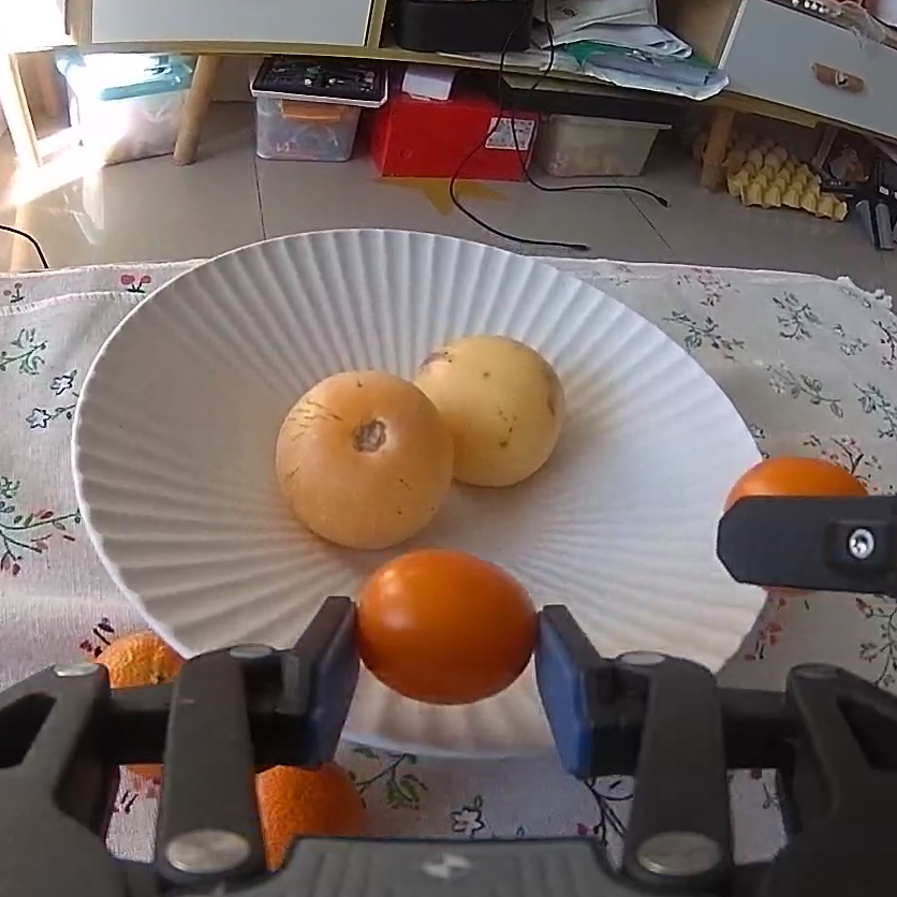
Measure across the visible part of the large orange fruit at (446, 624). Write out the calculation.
True size ≈ 2.9 cm
Edge pixels: (446, 550), (446, 704)
Size in pixels = 704 - 550 = 154 px
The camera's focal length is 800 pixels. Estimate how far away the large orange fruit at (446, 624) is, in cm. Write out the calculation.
Distance from the camera = focal length · true size / size in pixels = 800 · 2.9 / 154 = 15.1 cm
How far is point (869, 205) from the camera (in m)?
1.359
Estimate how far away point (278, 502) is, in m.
0.234
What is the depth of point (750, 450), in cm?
25.2
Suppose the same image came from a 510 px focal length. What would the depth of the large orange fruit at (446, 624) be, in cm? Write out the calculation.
Distance from the camera = focal length · true size / size in pixels = 510 · 2.9 / 154 = 9.6 cm
